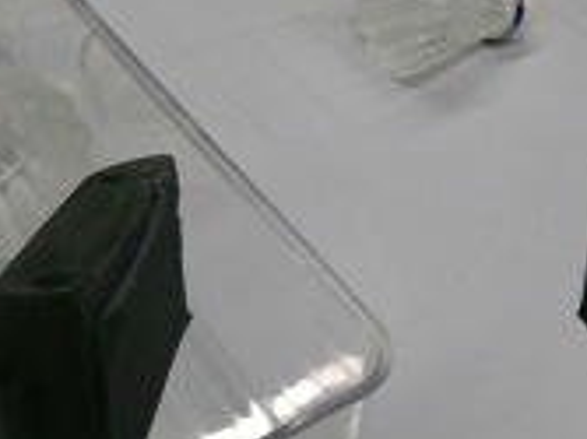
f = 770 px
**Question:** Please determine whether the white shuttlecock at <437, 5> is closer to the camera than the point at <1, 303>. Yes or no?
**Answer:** No

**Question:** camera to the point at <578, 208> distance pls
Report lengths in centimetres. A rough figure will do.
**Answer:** 39 cm

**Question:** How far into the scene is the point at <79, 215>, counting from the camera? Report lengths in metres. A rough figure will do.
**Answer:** 0.09 m

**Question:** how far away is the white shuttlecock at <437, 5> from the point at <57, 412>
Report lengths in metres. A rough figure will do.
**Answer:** 0.44 m

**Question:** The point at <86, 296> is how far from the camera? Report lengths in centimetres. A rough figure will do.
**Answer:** 7 cm

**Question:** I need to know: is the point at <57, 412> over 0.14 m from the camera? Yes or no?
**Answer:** No

